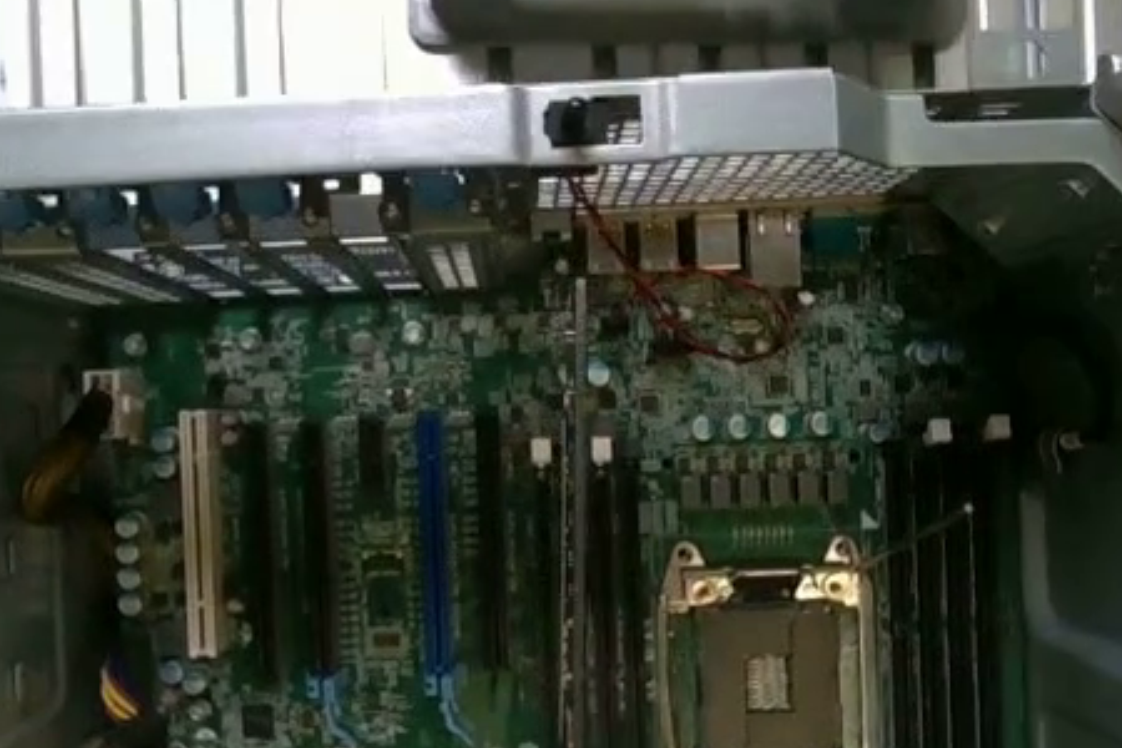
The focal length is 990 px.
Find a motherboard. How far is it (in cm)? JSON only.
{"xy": [706, 514], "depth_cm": 35.1}
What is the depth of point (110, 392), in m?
0.330
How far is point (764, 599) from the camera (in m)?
0.349
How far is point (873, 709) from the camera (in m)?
0.349
